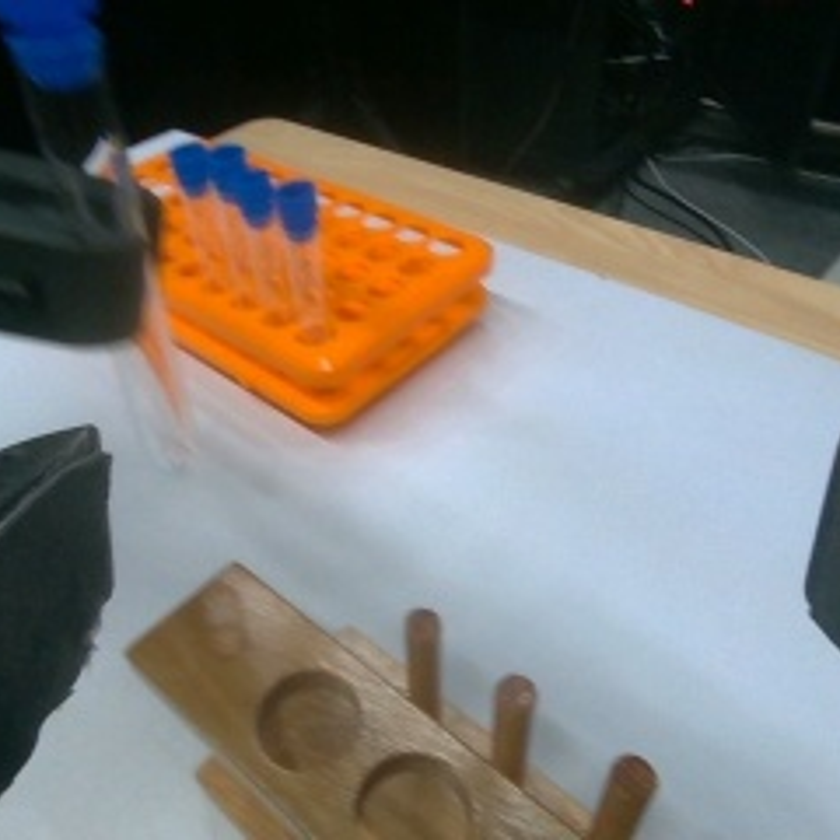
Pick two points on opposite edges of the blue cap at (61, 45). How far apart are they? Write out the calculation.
Real size ≈ 1.5 cm
Endpoints: (8, 45), (103, 45)
Size in the image = 103 − 8 = 95 px
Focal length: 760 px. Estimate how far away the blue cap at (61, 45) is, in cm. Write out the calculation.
Depth = focal length × real size / size in the image = 760 × 1.5 / 95 = 12.0 cm
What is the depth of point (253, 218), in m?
0.30
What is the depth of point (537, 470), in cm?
32.6
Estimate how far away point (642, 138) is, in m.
1.81
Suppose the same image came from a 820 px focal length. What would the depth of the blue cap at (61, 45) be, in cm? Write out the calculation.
Depth = focal length × real size / size in the image = 820 × 1.5 / 95 = 12.9 cm
